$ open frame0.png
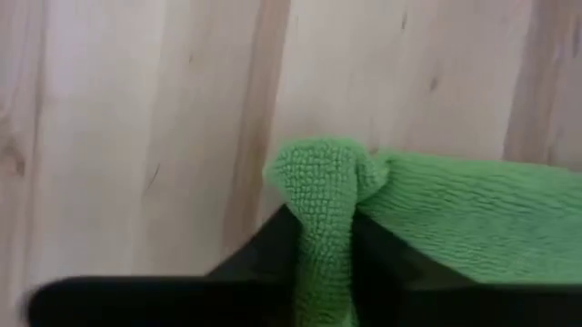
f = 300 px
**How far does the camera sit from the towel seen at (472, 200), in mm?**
97 mm from the camera.

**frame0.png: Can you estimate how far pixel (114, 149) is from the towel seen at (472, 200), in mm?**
Somewhere around 125 mm.

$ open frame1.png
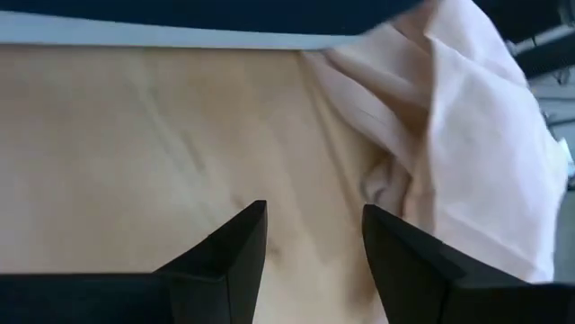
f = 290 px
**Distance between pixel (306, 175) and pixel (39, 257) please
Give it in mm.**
About 132 mm.

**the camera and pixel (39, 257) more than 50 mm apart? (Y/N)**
Y.

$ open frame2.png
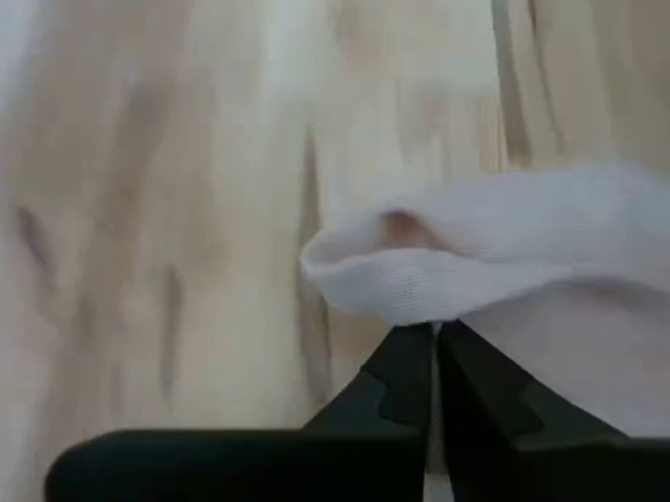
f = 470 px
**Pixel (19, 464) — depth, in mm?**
Looks like 126 mm.

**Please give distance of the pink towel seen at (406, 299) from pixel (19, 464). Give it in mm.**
That's roughly 106 mm.

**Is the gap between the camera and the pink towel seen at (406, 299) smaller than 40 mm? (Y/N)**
N.

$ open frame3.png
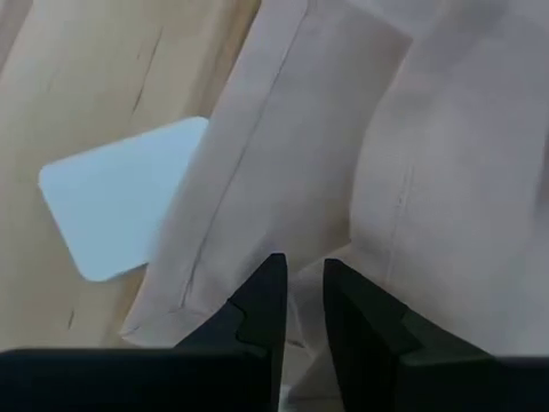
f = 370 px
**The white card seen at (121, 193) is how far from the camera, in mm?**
Roughly 108 mm from the viewpoint.

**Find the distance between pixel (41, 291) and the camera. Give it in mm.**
Estimated at 102 mm.

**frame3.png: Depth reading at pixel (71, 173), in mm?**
I'd say 104 mm.

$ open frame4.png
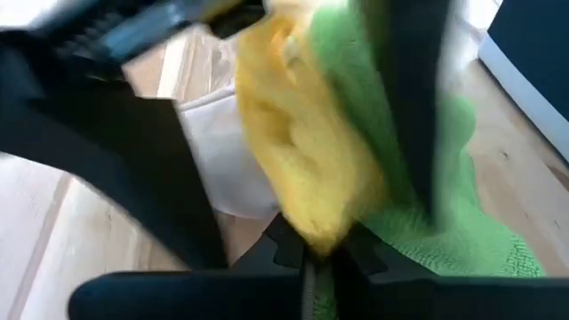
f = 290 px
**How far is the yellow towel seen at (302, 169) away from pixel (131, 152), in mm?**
About 48 mm.

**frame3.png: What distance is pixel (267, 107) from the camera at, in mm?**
Pixel (267, 107) sits about 120 mm away.

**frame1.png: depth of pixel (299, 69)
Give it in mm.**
Roughly 188 mm.

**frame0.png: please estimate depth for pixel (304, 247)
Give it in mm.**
I'd say 83 mm.

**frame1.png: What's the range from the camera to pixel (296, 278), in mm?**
It's 167 mm away.

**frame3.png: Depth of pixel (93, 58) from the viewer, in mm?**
It's roughly 105 mm from the lens.

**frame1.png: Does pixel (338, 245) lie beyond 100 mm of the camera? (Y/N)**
Y.

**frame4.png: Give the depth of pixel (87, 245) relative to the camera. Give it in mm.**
It's about 163 mm away.

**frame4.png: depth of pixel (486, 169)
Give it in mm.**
Roughly 222 mm from the viewpoint.

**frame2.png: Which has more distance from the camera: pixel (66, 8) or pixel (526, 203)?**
Farther: pixel (66, 8)

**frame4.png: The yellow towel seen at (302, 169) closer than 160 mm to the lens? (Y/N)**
Y.

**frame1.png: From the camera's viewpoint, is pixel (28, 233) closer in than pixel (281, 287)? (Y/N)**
Y.

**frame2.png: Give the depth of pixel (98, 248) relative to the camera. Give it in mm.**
That's 148 mm.

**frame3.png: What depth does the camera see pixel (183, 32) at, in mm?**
I'd estimate 111 mm.

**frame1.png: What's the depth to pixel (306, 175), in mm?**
180 mm, roughly.

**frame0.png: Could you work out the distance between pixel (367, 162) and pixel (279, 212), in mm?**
Roughly 32 mm in a straight line.

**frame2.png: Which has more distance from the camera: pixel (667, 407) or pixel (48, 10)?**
Pixel (48, 10), by depth.

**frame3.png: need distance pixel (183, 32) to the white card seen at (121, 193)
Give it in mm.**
Just about 52 mm.

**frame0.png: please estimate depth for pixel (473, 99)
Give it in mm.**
Looks like 103 mm.

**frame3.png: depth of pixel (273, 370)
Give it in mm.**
About 65 mm from the camera.

